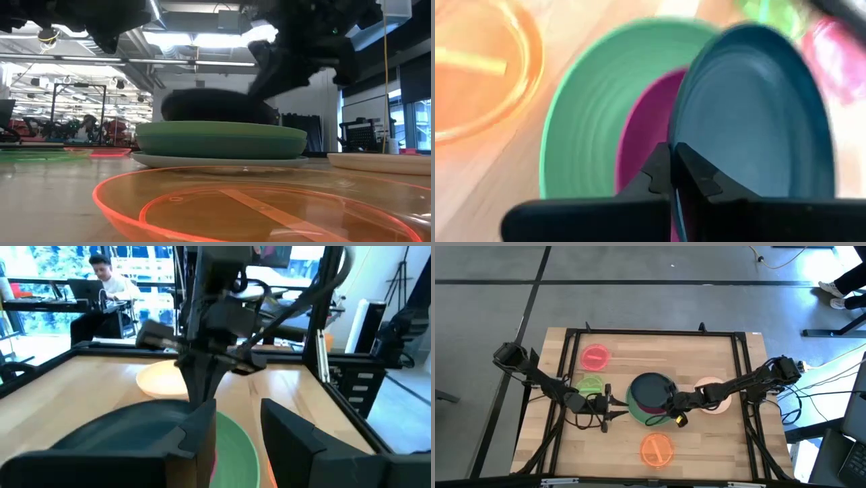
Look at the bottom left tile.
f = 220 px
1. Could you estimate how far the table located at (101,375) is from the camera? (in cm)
57 centimetres.
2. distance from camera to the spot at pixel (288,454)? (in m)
0.07 metres.
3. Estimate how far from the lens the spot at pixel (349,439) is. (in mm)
378 millimetres.
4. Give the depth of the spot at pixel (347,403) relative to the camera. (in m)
0.48 metres.
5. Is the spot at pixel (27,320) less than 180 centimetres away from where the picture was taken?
No.
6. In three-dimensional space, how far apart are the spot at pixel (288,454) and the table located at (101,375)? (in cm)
59 centimetres.
